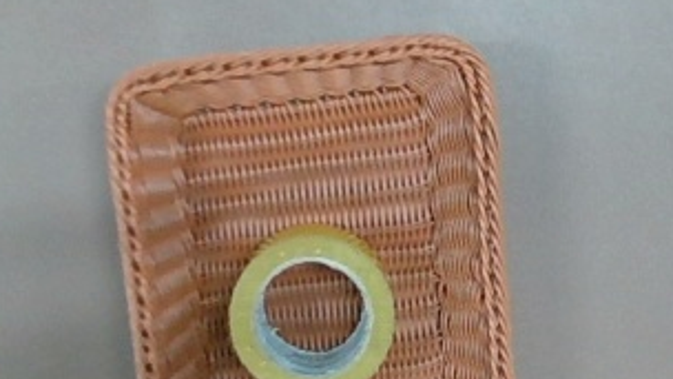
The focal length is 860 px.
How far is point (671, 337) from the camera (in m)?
0.620
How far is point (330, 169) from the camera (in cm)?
60.4
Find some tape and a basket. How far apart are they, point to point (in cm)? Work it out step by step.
Tape: pixel (295, 373), depth ≈ 57.4 cm
Basket: pixel (370, 140), depth ≈ 60.1 cm
Gap in the image plane ≈ 16.5 cm
Depth gap = 60.1 - 57.4 = 2.7 cm
Straight-line distance = √(gap in the image plane² + depth gap²) = √(16.5² + 2.7²) = 16.7 cm
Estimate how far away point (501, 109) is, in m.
0.600
